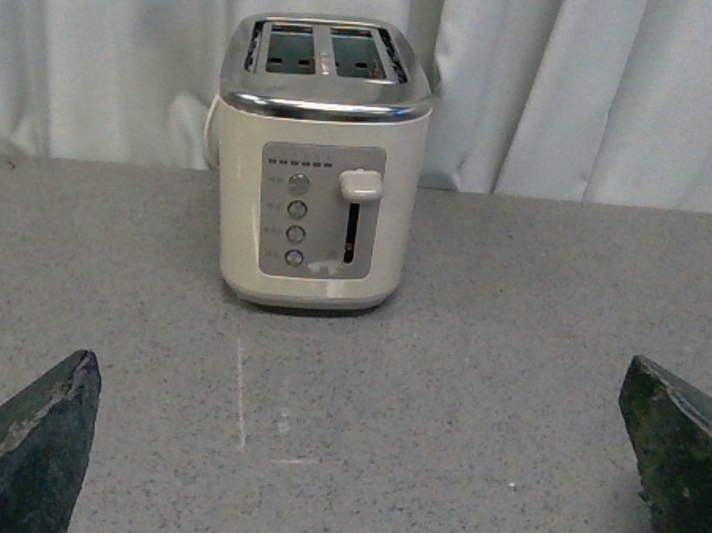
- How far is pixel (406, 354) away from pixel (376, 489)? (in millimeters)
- Roughly 131 mm.
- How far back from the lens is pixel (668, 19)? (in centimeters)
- Roughly 63.1 cm.
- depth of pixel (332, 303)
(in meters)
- Roughly 0.501 m.
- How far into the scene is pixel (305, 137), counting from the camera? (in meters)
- Roughly 0.419 m.
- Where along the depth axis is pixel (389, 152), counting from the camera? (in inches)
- Roughly 17.0 in.
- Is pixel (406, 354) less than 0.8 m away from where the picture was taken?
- Yes.
